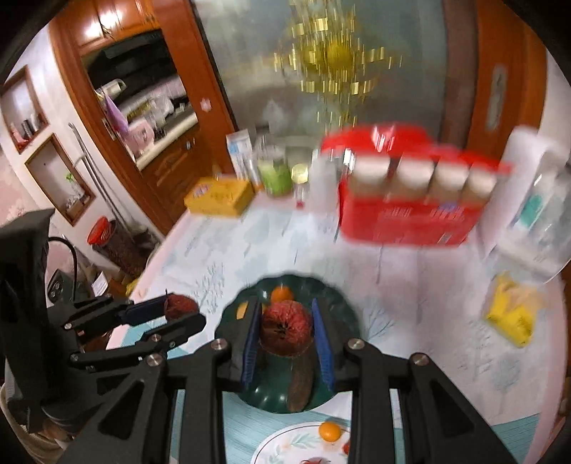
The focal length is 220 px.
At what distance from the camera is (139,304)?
14.6cm

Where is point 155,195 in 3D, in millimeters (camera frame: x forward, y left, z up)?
(1098, 777, 300)

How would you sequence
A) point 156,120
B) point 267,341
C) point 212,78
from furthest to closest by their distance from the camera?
1. point 156,120
2. point 212,78
3. point 267,341

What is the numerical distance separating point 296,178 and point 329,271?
0.754ft

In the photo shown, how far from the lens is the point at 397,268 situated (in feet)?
1.22

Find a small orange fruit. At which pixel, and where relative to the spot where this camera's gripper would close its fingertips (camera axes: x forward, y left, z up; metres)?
(329, 431), offset (0.087, -0.059, -0.220)

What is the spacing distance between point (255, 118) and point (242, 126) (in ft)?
0.16

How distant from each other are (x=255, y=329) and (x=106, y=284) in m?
1.44

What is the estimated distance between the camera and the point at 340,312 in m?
0.33

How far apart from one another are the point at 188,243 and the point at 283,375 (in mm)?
391

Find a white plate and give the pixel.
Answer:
[286, 443]

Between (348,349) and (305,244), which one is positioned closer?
(348,349)

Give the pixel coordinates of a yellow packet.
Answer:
[510, 314]

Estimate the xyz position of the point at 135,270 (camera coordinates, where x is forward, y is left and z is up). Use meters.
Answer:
(1.212, 1.023, -0.169)

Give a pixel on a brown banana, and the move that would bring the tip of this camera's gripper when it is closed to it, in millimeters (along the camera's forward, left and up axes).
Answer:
(300, 386), offset (126, -18, -156)

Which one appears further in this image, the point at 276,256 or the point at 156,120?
the point at 156,120

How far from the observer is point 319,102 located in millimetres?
424

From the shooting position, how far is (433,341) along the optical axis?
10.90 inches

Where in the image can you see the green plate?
(343, 314)

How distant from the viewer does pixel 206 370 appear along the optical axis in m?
0.06

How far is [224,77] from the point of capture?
1.343 ft

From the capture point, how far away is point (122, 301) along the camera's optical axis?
0.476ft
